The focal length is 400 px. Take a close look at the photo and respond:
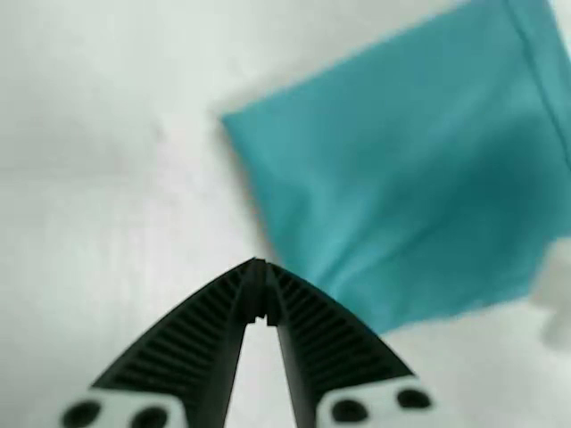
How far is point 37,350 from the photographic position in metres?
0.234

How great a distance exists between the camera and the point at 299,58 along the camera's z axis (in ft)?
0.729

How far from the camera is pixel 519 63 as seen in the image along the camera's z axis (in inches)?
8.70

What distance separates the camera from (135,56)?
0.223 meters

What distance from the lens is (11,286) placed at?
231mm

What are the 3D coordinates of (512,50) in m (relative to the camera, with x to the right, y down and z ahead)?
(0.124, -0.089, 0.220)

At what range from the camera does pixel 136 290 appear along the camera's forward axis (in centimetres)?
23.1

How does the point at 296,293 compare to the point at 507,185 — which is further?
the point at 507,185

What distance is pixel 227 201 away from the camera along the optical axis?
0.227 meters

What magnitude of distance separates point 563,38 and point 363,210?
14.6 cm

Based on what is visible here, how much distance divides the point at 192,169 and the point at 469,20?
0.568 feet

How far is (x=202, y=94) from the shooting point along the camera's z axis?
224mm

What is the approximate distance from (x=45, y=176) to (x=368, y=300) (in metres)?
0.195

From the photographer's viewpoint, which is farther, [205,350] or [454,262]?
[454,262]

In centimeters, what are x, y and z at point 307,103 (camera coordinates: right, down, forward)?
(1.2, -6.1, 22.3)

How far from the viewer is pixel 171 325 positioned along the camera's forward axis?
9.8cm

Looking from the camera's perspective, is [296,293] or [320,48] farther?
[320,48]

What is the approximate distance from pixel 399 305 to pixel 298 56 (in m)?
0.150

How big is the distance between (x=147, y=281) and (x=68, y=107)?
4.18 inches

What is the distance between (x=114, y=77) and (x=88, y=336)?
148mm

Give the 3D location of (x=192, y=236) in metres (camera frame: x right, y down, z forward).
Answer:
(-0.053, 0.013, 0.229)
